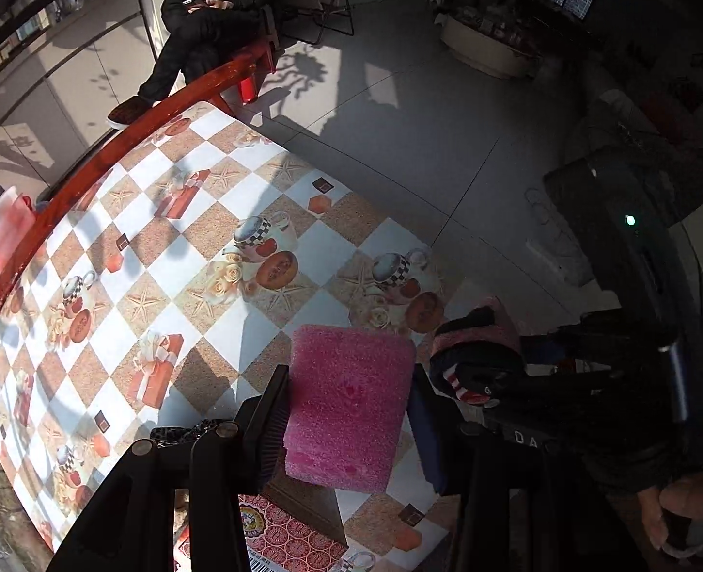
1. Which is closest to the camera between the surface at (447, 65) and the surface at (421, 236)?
surface at (421, 236)
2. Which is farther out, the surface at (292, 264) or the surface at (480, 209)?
surface at (480, 209)
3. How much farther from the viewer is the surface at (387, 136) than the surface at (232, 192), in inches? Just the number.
34.0
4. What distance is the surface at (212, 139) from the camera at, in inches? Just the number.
16.0
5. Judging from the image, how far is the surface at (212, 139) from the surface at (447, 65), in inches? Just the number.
81.7
